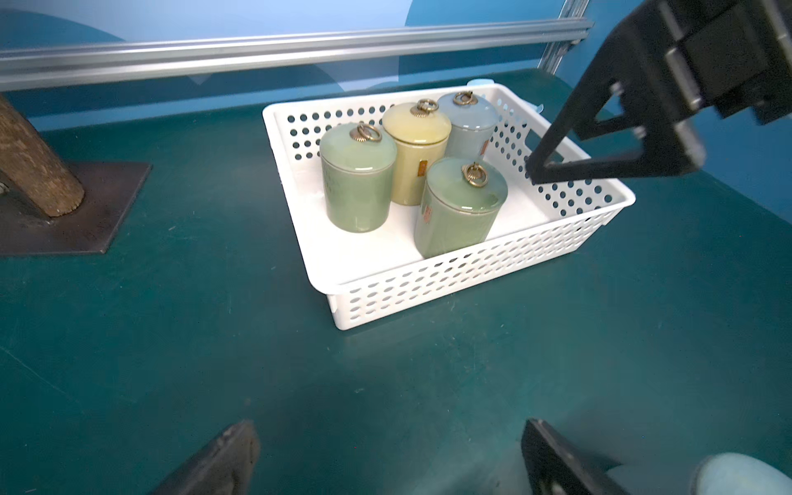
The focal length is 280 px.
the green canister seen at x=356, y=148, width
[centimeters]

Around 7.2 cm.

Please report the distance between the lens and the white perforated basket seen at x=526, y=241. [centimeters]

Around 26.5 cm.

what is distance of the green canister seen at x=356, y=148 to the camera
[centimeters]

Around 26.7 cm.

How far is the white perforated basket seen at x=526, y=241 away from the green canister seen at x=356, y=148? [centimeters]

Around 18.4 cm.

